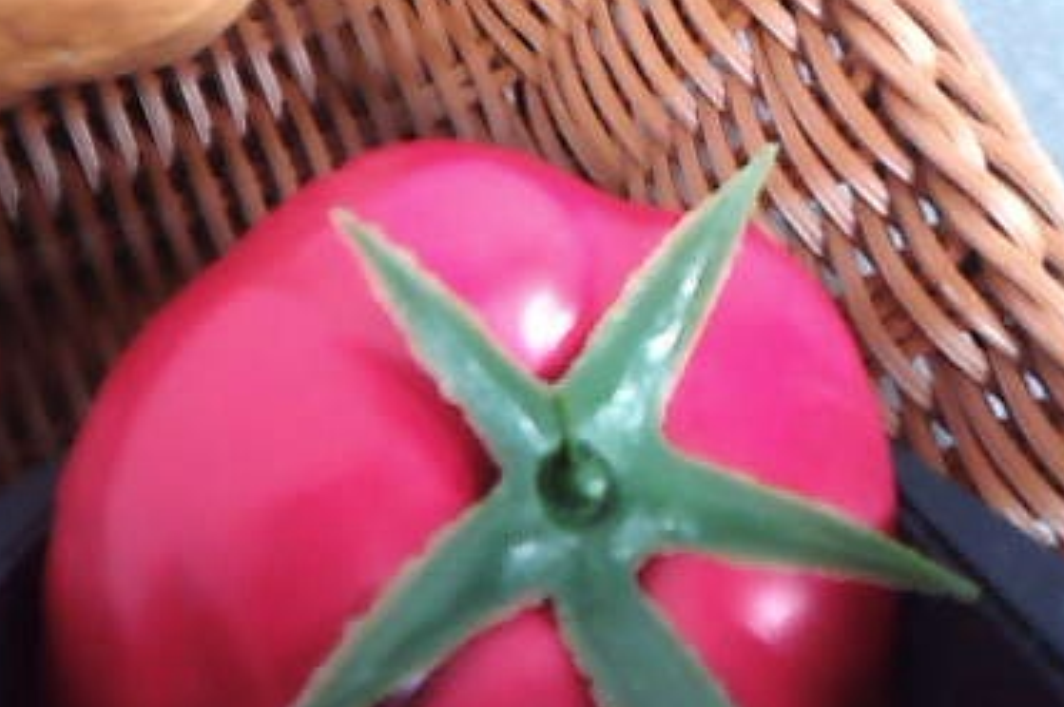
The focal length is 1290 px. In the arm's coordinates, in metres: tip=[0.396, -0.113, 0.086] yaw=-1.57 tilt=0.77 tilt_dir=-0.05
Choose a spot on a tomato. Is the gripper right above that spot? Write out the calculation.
Tomato: pixel (472, 523)
Spot straight below the gripper: (488, 477)
Error right in the image ≈ -0.002 m
Error up in the image ≈ -0.009 m
Image right, in the arm's axes = (cos(yaw), sin(yaw)) = (cos(-1.57), sin(-1.57)) = (0.001, -1.000)
Image up, in the arm's axes = (-sin(yaw), cos(yaw)) = (1.000, 0.001)
Move = error right * image right + error up * image up = -0.002 * (0.001, -1.000) + (-0.009) * (1.000, 0.001) = (-0.009, 0.002) m
Goal = tip + move = (0.396, -0.113) + (-0.009, 0.002) = (0.387, -0.111) m
Length of the move = sqrt((-0.009)^2 + 0.002^2) = 0.009 m
Lined up (within 0.02 m)? 0.009 < 0.02, so yes
